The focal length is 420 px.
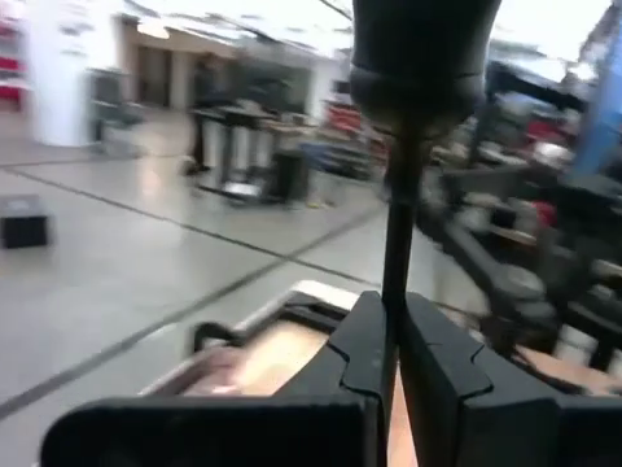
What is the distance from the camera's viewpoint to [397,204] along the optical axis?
0.09 m

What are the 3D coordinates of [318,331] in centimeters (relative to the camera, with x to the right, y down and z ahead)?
(1.4, 17.3, 74.1)

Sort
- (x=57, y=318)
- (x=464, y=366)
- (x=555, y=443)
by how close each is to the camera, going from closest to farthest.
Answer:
(x=555, y=443), (x=464, y=366), (x=57, y=318)

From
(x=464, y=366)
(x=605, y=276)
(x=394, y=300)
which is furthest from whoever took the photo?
(x=605, y=276)

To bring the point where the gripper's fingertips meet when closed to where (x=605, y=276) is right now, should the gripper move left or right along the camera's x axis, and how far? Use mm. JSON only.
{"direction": "right", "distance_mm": 321}

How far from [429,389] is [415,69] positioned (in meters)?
0.06

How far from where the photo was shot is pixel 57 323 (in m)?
2.08

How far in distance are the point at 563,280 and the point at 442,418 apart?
0.48m

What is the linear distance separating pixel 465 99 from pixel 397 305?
4.7 centimetres

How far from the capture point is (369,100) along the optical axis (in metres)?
0.08

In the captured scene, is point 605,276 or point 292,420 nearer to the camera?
point 292,420

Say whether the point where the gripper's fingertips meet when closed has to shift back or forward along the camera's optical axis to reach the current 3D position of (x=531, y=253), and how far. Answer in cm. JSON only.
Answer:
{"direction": "forward", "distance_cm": 38.5}

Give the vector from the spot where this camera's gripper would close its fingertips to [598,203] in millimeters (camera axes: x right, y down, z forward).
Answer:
(314, -56, 348)

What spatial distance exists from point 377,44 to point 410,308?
0.06m

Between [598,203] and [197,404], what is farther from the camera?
[598,203]

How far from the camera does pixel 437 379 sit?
67mm

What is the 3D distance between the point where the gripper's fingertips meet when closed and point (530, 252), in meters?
0.46

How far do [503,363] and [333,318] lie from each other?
71.9 centimetres

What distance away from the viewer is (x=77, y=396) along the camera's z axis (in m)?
1.66

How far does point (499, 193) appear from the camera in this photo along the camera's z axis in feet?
2.05

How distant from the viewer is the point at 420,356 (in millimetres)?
77

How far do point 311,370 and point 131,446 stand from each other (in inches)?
1.28

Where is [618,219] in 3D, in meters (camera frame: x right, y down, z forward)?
(0.356, -0.016, 0.449)

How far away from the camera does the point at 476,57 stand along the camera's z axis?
0.251 ft

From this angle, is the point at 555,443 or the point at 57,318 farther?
the point at 57,318

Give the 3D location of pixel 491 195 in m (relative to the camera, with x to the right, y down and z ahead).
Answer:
(0.285, -0.060, 0.635)

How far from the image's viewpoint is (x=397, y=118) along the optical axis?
0.264 feet
